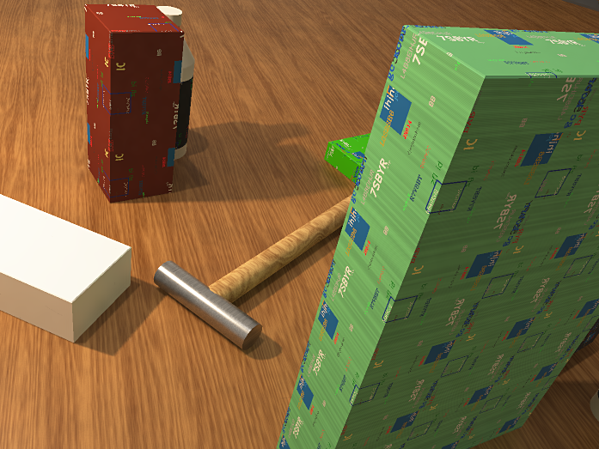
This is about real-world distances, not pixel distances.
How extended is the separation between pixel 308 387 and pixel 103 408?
16.8 cm

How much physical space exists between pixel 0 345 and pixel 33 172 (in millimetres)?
258

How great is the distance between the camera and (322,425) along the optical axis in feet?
1.194

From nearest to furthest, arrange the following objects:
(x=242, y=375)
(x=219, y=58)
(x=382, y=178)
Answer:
(x=382, y=178) → (x=242, y=375) → (x=219, y=58)

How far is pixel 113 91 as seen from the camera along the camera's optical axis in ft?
1.848

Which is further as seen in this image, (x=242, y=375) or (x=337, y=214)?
(x=337, y=214)

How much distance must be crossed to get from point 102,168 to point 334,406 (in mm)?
409

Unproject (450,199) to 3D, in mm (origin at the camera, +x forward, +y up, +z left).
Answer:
(252, 11, -65)

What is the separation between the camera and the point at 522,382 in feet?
1.418

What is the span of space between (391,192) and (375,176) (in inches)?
0.57

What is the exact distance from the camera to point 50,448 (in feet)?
1.316

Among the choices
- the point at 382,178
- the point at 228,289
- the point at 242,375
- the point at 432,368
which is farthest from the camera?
the point at 228,289

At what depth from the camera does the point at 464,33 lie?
0.848 ft

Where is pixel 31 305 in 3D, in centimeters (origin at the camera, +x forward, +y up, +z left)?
(47.0, -6.6, 21.8)

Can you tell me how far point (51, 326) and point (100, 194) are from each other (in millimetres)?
209

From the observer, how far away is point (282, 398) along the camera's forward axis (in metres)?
0.474

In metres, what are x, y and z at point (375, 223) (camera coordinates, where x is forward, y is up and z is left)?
(0.287, 0.000, -0.038)

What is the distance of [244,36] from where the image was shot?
3.804 feet

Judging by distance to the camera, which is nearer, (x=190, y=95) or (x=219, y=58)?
(x=190, y=95)

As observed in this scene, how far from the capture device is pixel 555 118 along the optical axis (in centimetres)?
25.1

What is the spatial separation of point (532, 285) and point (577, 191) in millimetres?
68

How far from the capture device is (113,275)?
50.3 centimetres

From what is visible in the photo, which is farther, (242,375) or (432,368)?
(242,375)
